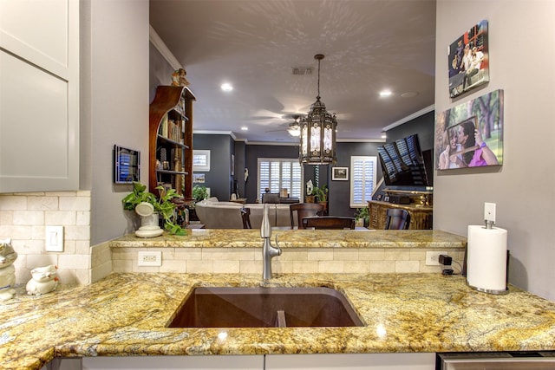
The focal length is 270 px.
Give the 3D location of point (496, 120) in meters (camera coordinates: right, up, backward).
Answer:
(1.03, 0.30, -1.29)

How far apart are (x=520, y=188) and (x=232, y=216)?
4.04 m

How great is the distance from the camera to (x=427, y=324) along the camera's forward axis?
912 mm

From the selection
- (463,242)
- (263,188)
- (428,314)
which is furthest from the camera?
(263,188)

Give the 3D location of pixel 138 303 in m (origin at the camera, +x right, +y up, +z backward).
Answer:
(-0.54, -0.46, -1.05)

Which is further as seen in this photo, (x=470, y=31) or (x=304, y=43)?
(x=304, y=43)

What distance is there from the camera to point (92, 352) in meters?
0.78

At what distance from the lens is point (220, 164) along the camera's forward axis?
24.5 ft

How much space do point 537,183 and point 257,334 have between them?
4.03 feet

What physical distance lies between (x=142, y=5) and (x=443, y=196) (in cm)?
224

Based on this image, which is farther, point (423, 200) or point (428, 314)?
point (423, 200)

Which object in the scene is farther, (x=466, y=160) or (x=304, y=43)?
(x=304, y=43)

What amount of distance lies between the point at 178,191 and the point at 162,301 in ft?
6.44

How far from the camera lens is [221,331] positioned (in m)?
0.87

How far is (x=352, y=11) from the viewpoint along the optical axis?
218 cm

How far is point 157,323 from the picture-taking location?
915mm

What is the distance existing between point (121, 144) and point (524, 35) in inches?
76.8

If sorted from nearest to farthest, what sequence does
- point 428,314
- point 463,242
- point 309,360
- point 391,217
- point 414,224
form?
1. point 309,360
2. point 428,314
3. point 463,242
4. point 391,217
5. point 414,224

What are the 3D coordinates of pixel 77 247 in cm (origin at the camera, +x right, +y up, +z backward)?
(-88, -27, -120)

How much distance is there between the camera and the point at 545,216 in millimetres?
1064

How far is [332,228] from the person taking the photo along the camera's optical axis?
2.24 meters

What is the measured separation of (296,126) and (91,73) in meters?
4.16

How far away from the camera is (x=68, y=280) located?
120 cm
